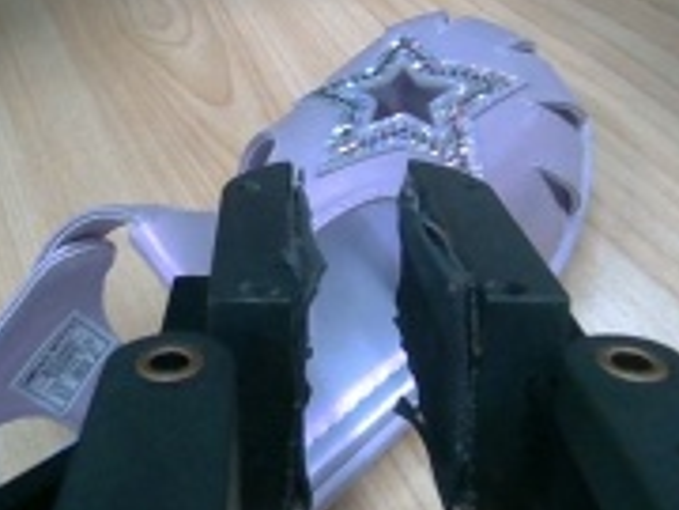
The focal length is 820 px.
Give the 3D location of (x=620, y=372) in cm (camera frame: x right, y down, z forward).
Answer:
(2.3, 1.0, 7.1)

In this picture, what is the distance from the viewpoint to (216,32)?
272 mm

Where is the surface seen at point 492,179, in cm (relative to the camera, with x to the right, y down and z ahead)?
(3.0, -1.5, 16.5)

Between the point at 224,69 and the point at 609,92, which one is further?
the point at 224,69

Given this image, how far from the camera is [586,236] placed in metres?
0.199

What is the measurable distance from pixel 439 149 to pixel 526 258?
8.5 cm

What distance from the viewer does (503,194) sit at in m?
0.167

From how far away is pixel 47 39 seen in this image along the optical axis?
0.962 ft

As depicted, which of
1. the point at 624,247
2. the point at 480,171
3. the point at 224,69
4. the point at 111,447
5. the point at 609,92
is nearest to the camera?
the point at 111,447

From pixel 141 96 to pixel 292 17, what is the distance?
5.6 centimetres

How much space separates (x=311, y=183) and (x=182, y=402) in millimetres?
100

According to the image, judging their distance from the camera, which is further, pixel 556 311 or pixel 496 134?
pixel 496 134

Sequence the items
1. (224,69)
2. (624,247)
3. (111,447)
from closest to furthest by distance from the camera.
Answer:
(111,447) < (624,247) < (224,69)

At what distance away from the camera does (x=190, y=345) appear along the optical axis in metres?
0.072

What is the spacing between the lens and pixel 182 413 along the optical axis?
6.3cm

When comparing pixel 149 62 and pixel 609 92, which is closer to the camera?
pixel 609 92

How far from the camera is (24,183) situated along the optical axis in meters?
0.253

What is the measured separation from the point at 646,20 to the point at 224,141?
126 millimetres

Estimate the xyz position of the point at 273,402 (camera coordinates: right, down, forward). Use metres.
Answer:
(-0.006, 0.013, 0.075)

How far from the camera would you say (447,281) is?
0.264ft

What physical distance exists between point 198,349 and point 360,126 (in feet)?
0.344

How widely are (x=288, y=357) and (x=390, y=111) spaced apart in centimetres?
10.5

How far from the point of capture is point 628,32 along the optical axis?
231mm
